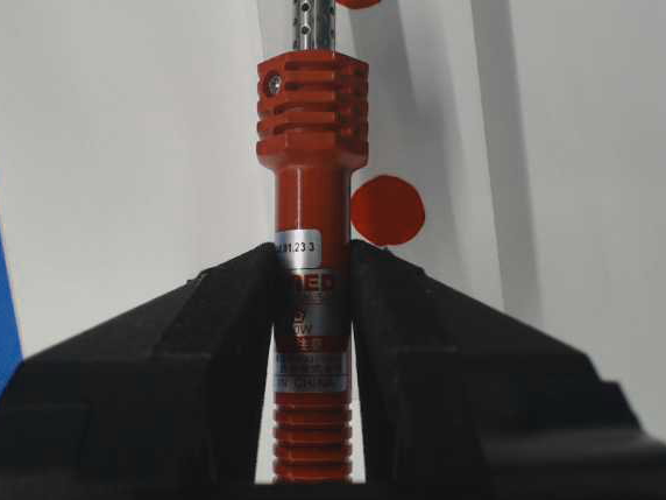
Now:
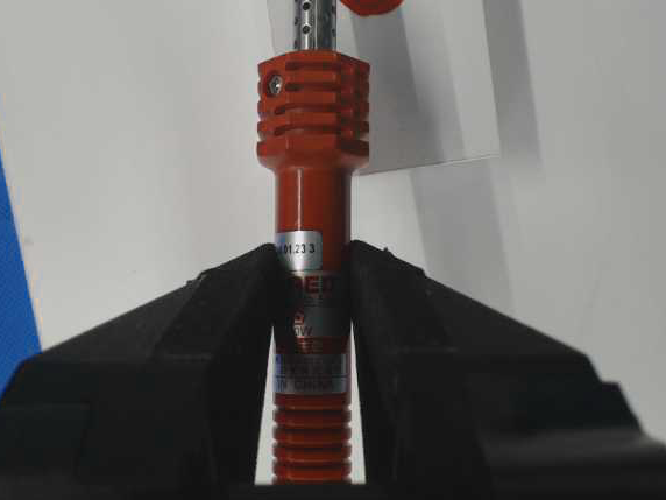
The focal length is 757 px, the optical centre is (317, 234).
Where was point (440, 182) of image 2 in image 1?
hidden
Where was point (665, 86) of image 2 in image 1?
out of view
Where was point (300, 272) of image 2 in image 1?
moved
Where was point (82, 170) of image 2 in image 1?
hidden
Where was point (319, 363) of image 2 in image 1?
moved
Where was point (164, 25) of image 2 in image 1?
[184, 227]
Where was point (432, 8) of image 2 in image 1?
[446, 237]
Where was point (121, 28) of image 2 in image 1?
[142, 229]
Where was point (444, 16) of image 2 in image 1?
[458, 245]
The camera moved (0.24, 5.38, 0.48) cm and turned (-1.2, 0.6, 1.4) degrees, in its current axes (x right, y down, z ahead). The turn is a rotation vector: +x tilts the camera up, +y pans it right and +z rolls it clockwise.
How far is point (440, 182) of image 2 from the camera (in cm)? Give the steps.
Match in image 1: hidden, so can't triangulate
Depth: about 21.7 cm
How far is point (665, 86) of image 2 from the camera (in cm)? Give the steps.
Match in image 1: out of view, so can't triangulate
Depth: about 21.3 cm
